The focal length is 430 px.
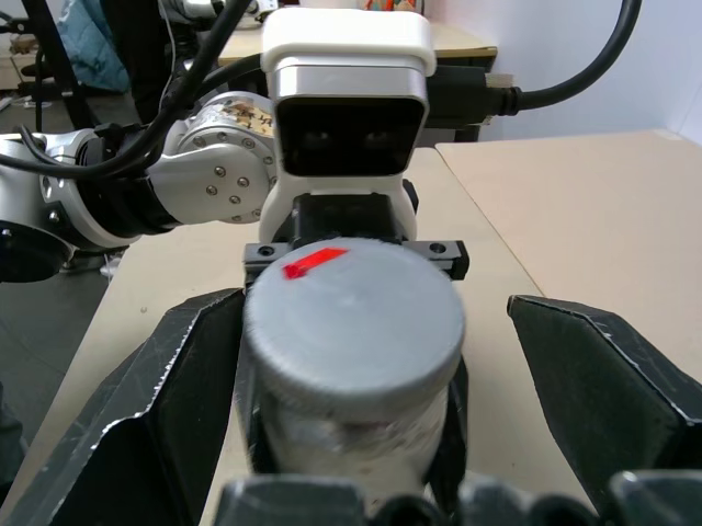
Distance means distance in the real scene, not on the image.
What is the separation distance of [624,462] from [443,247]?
92 mm

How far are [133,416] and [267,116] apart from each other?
0.583 ft

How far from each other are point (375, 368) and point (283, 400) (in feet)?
0.059

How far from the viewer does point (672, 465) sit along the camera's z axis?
5.8 cm

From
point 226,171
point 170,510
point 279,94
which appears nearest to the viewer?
point 170,510

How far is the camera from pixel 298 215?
14.5cm

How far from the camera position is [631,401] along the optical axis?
64mm

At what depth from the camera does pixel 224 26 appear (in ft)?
0.420

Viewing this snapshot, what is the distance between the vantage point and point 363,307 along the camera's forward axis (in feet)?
0.281

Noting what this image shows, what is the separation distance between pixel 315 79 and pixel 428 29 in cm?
3.3

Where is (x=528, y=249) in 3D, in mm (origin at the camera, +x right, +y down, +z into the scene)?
(186, -13, 447)

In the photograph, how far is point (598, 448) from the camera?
0.071 m

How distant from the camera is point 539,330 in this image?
0.090 metres

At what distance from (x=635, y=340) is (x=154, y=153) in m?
0.201

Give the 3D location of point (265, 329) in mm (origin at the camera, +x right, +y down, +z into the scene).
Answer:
(-15, 13, 82)

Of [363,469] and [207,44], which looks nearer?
[363,469]

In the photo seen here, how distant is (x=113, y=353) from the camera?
33.9cm

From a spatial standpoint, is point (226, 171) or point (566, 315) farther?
point (226, 171)

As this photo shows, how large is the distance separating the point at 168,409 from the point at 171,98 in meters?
0.119

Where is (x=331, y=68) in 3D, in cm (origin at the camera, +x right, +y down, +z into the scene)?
(-0.4, -4.7, 10.6)

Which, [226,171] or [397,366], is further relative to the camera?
[226,171]

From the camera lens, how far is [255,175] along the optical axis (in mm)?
210

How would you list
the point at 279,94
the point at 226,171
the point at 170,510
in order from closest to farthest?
the point at 170,510 < the point at 279,94 < the point at 226,171
